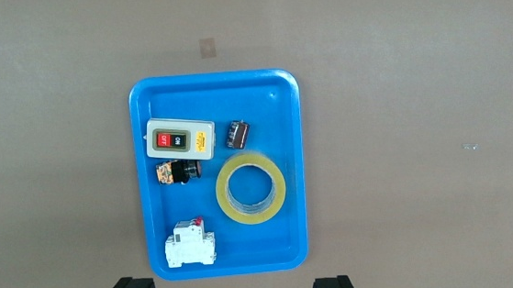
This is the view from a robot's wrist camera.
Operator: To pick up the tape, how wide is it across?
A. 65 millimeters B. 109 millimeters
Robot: B
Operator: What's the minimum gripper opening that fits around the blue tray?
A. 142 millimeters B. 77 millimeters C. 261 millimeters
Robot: C
